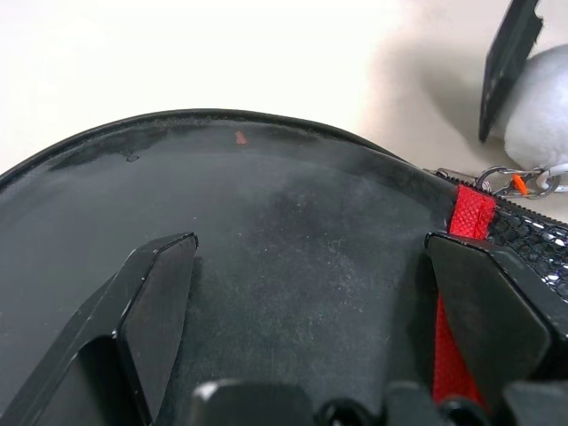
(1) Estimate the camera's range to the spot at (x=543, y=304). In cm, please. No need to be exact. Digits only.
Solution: 6
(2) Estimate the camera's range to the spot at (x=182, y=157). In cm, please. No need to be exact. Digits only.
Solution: 13
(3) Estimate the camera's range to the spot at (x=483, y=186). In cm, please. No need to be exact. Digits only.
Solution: 14
